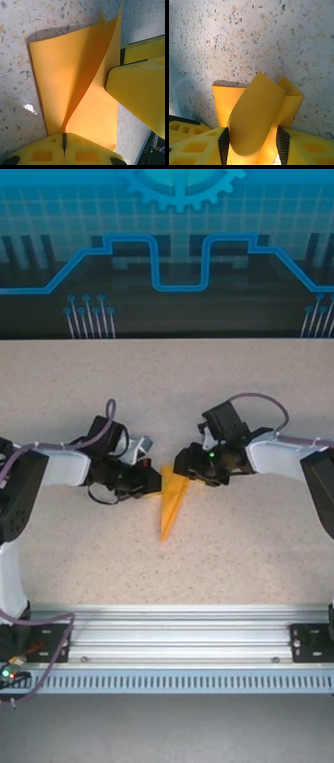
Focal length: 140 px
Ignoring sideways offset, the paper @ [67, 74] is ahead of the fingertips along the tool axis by 0.009 m.
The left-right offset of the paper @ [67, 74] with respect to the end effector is 0.001 m right.
